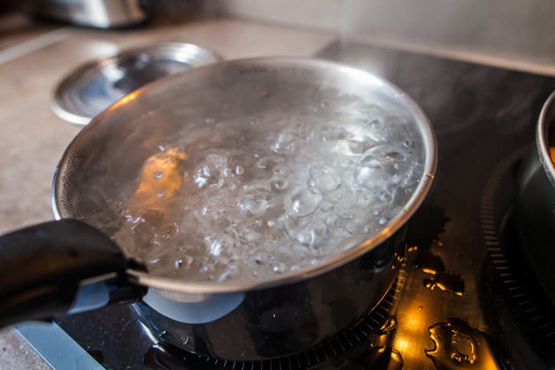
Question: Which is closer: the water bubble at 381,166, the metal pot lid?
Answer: The water bubble

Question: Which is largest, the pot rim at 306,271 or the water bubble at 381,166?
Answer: The pot rim

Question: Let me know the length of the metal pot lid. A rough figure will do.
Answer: ~16 centimetres

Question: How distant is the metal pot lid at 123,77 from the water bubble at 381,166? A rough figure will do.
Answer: ~30 centimetres

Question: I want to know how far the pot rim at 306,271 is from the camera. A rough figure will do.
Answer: ~19 centimetres

